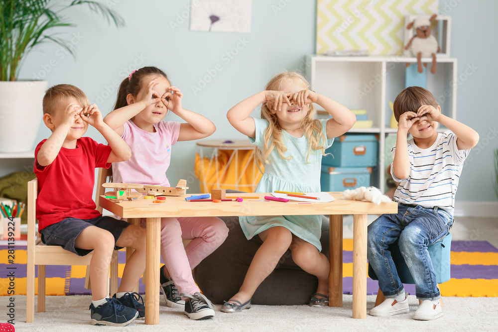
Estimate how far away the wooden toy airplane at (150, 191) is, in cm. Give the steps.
Edges: (105, 192), (186, 189)
Actual size across the line of sight: about 29.5 cm
Apparent size = sqrt((186 - 105)^2 + (192 - 189)^2) = 81 px
Focal length: about 1250 px
Distance = focal length * actual size / apparent size = 1250 * 29.5 / 81 = 455.2 cm
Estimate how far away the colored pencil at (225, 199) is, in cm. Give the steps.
Edges: (185, 200), (243, 199)
Actual size across the line of sight: about 20.9 cm
Apparent size = sqrt((243 - 185)^2 + (200 - 199)^2) = 58 px
Distance = focal length * actual size / apparent size = 1250 * 20.9 / 58 = 450.4 cm
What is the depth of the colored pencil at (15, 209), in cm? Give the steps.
Edges: (15, 201), (15, 217)
Actual size across the line of sight: about 7.9 cm
Apparent size = 217 - 201 = 16 px
Distance = focal length * actual size / apparent size = 1250 * 7.9 / 16 = 617.2 cm
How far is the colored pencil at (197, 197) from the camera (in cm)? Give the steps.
Edges: (184, 198), (210, 195)
Actual size across the line of sight: about 9.4 cm
Apparent size = sqrt((210 - 184)^2 + (198 - 195)^2) = 26 px
Distance = focal length * actual size / apparent size = 1250 * 9.4 / 26 = 451.9 cm
